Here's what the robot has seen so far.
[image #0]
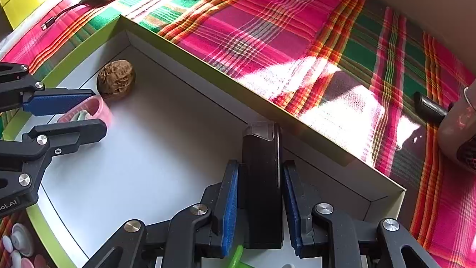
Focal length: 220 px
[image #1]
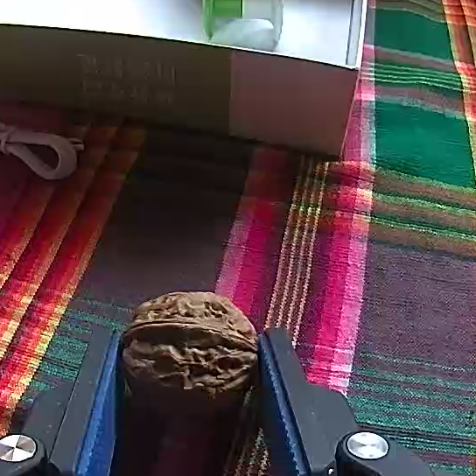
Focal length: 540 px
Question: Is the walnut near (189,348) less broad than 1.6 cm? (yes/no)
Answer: No.

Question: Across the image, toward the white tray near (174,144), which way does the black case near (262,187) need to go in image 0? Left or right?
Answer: Left.

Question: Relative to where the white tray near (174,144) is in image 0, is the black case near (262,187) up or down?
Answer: Down.

